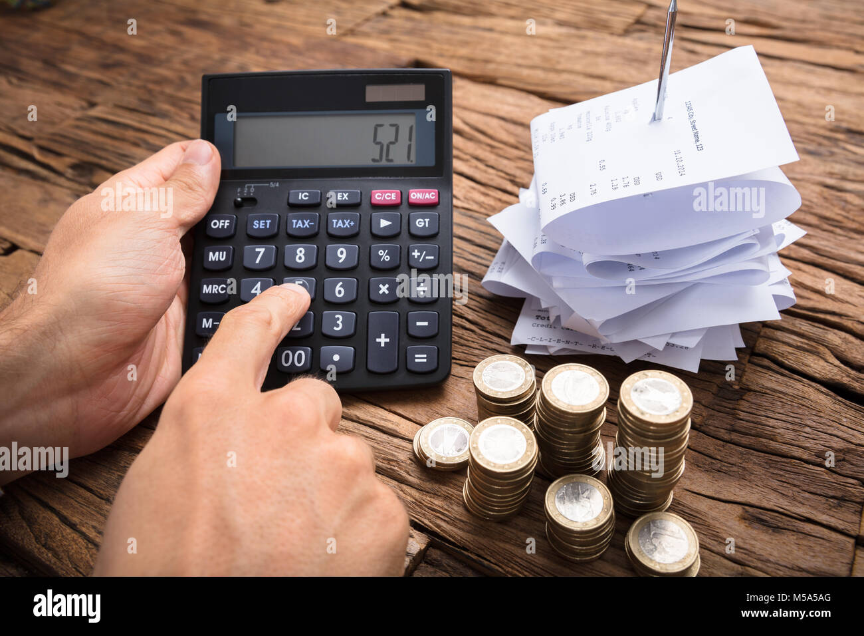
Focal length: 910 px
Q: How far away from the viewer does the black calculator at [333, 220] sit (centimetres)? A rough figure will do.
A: 38 centimetres
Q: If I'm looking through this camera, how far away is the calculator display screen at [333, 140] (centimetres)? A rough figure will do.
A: 39 centimetres
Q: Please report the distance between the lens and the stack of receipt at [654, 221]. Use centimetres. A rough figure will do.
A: 34 centimetres
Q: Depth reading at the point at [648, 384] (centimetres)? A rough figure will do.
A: 30 centimetres
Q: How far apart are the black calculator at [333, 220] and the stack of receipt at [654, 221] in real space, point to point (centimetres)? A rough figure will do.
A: 13 centimetres
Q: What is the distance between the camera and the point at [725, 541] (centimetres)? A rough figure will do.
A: 31 centimetres
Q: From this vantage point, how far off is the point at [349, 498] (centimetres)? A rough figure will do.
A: 30 centimetres
